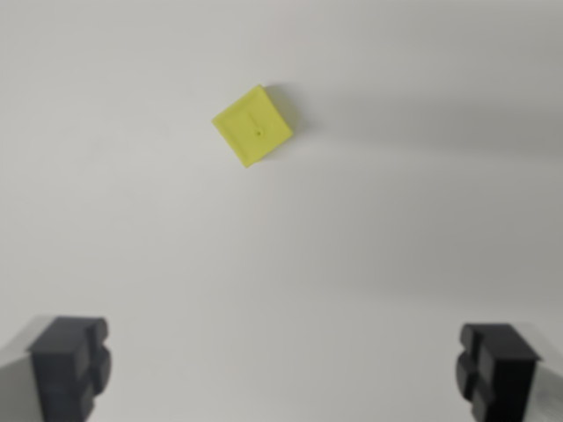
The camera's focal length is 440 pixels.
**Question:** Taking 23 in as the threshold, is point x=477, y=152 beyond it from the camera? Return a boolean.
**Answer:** false

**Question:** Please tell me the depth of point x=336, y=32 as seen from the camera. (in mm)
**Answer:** 432 mm

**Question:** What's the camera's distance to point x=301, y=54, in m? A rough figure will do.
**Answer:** 0.44 m

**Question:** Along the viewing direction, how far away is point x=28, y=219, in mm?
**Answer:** 483 mm

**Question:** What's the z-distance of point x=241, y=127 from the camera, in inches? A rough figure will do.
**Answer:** 16 in

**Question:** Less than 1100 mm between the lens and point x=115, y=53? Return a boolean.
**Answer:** true

